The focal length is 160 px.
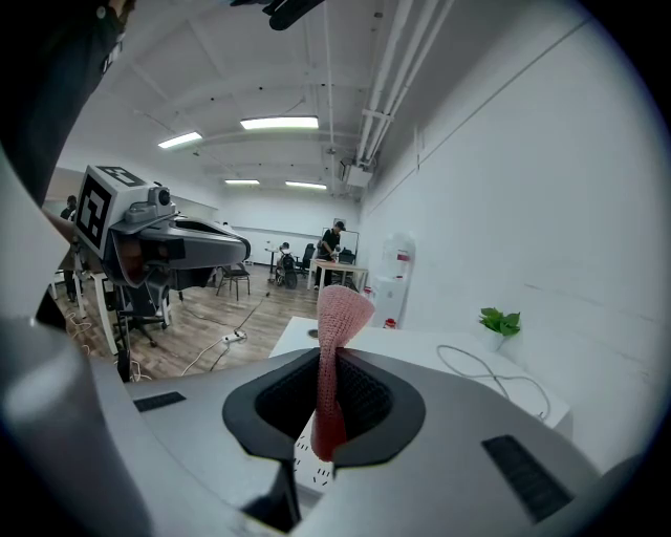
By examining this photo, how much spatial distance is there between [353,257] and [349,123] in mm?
3510

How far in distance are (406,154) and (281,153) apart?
10.420ft

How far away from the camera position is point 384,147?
3019 mm

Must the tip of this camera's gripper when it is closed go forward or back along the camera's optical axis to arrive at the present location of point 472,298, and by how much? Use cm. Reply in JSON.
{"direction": "forward", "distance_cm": 61.4}

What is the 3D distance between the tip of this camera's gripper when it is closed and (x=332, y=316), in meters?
0.02

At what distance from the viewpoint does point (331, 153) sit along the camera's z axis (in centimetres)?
252.6

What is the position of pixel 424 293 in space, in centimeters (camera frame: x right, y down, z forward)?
(75.0, 19.2, 122.3)

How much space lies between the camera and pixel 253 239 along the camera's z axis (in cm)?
532.0

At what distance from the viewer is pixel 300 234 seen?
5.29 meters

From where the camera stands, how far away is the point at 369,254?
3381 millimetres

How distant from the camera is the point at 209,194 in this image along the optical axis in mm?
4529

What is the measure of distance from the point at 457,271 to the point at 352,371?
111.8 centimetres

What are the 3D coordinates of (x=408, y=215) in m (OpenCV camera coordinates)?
(0.866, -0.640, 1.714)

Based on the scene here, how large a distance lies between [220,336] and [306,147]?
4.04 metres

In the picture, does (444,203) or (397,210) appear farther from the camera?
(397,210)

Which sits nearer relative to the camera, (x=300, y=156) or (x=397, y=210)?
(x=397, y=210)

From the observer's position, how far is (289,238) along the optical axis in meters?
5.31

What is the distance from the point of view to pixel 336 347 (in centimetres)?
10.0

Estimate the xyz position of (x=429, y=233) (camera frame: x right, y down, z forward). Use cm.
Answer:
(83.0, -32.2, 125.5)

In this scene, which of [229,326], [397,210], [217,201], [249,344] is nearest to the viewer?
[249,344]

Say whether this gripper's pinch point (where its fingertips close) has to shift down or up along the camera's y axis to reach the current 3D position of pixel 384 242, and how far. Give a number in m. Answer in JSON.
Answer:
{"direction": "up", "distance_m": 0.345}

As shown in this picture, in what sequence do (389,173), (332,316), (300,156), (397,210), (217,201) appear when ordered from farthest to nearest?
(217,201) → (300,156) → (389,173) → (397,210) → (332,316)

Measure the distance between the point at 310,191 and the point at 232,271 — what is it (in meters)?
3.84

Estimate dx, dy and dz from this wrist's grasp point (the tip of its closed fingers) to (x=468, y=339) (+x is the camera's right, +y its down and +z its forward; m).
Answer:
(0.652, 0.280, 0.492)

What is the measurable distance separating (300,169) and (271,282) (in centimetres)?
339.3

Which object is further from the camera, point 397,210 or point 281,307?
point 281,307

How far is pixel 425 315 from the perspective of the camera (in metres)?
1.15
